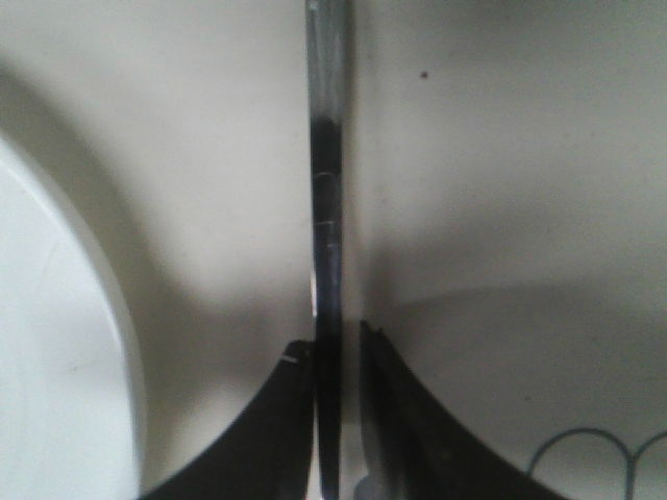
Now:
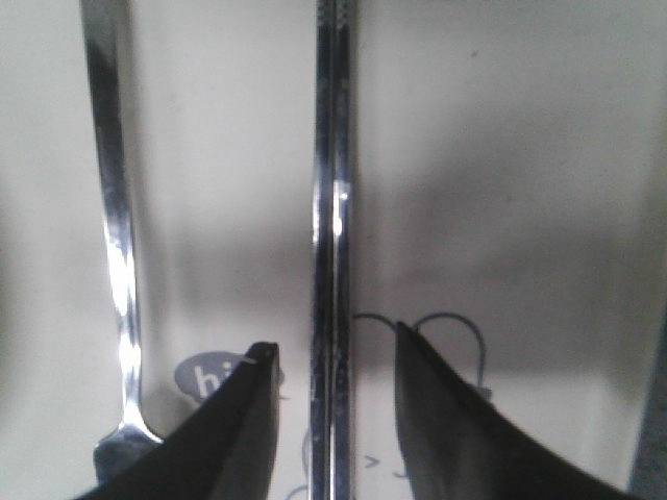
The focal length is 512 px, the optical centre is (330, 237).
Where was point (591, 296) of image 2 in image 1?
out of view
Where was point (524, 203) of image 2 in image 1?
out of view
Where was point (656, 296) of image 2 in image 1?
out of view
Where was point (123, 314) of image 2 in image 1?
hidden
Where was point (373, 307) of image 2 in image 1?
[594, 421]
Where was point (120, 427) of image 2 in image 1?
out of view
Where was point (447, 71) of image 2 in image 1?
out of view
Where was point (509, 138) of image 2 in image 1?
out of view
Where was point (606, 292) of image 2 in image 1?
out of view
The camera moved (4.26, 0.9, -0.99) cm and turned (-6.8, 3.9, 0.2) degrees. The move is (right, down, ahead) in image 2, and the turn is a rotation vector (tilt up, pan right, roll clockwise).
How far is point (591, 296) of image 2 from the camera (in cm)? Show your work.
In image 1: out of view, so can't triangulate
Estimated depth: about 13.8 cm
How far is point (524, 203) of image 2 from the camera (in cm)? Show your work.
In image 1: out of view, so can't triangulate
Estimated depth: about 13.2 cm
